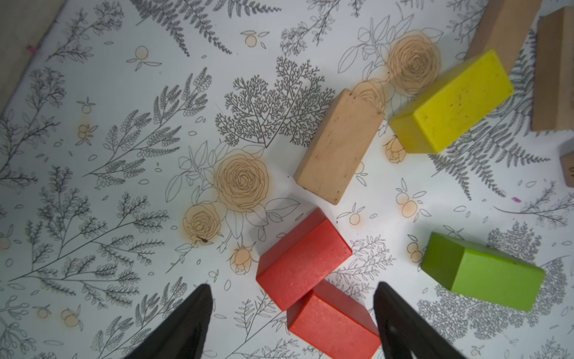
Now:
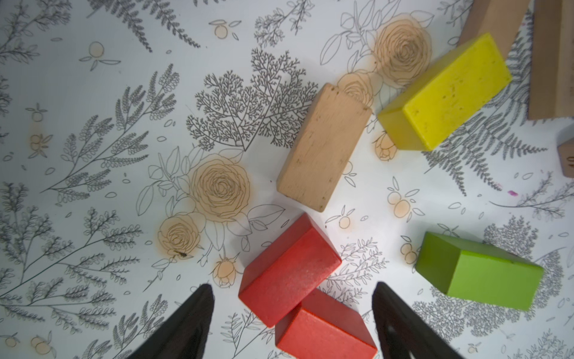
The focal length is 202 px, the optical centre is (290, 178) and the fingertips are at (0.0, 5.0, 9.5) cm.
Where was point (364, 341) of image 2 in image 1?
[371, 331]
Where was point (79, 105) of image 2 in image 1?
[122, 100]
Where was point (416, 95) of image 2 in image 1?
[425, 102]
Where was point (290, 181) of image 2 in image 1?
[309, 174]
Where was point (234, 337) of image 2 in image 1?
[246, 323]
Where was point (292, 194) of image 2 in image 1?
[309, 187]
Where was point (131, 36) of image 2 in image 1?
[172, 42]
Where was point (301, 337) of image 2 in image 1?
[312, 321]
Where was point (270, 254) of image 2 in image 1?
[286, 243]
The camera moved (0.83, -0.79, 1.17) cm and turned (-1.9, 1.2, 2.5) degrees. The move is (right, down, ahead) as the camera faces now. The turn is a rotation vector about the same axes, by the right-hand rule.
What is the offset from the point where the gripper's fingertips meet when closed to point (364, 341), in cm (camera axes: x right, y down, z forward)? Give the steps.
In image 1: (371, 331)
Lens distortion: small
With the camera's turn undone = (371, 331) rotated by (1.9, -1.2, -2.5) degrees = (371, 316)
Shift in y = 316 - 341 = -25 px
Pixels from centre = 316 - 178 = 138 px
Depth = (focal length * move down - pixels from centre * move ahead) / shift = (202 * (-0.79) - 138 * 1.17) / (-25) = (-159.58 - 161.46) / (-25) = -321.04 / (-25) = 12.8 cm
Right of the camera: about 4.7 cm
Down from the camera: about 9.7 cm
Offset = (right, down, depth) - fingertips = (4.7, 9.7, 12.8) - (0.0, 5.0, 9.5) = (4.7, 4.7, 3.3) cm
Is that point where the fingertips would close? no
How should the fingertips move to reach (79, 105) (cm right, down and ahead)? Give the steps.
In image 1: (122, 100)
Lens distortion: small
With the camera's turn undone = (122, 100) rotated by (1.9, -1.2, -2.5) degrees = (109, 98)
Shift in x = 109 - 79 = 30 px
Pixels from centre = 109 - 290 = -181 px
Depth = (focal length * move right - pixels from centre * move ahead) / shift = (202 * 0.83 - (-181) * 1.17) / 30 = (167.66 - (-211.77)) / 30 = 379.43 / 30 = 12.6 cm
Right of the camera: about -13.2 cm
Down from the camera: about -4.3 cm
Offset = (right, down, depth) - fingertips = (-13.2, -4.3, 12.6) - (0.0, 5.0, 9.5) = (-13.2, -9.3, 3.1) cm
Is that point where the fingertips would close? no
